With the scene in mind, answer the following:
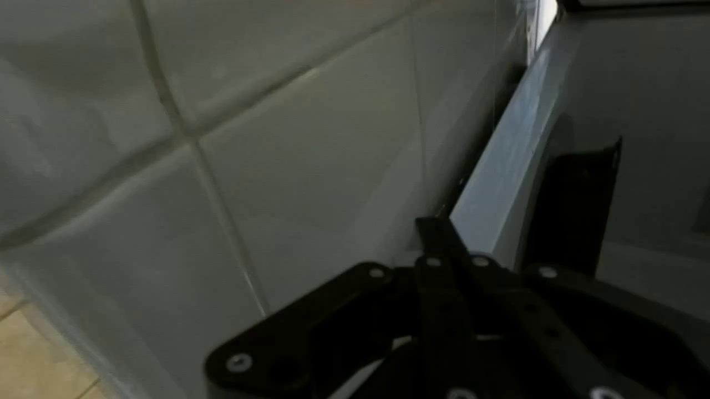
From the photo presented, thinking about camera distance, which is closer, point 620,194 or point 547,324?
point 547,324

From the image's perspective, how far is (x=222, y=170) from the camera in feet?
0.448

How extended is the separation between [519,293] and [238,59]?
0.109 meters

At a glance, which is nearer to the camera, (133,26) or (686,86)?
(133,26)

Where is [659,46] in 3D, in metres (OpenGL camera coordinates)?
(0.316, 0.163, -0.427)

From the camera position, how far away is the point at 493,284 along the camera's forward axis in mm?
112

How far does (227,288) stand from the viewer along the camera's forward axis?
0.149 meters

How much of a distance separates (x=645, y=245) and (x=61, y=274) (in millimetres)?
597

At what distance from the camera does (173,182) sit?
0.122m

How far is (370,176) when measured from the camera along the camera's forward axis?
0.718 ft

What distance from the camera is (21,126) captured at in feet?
0.284

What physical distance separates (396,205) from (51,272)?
0.183 metres

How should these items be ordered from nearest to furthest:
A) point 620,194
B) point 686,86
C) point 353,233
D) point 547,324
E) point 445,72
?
point 547,324 < point 353,233 < point 445,72 < point 686,86 < point 620,194

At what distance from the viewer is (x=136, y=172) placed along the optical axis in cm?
11.2

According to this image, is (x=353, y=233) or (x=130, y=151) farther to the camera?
(x=353, y=233)

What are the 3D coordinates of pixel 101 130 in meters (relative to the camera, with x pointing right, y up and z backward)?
(-0.064, 0.018, -0.101)

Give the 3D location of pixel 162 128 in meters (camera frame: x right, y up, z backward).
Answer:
(-0.055, 0.021, -0.115)

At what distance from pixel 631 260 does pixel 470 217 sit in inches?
13.51

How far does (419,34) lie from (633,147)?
1.296 feet

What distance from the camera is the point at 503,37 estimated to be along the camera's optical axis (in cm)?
36.7

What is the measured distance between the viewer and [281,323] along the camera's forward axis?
9.7cm

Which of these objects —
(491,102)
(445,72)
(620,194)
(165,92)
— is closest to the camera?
(165,92)

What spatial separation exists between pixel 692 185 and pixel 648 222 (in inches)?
2.47
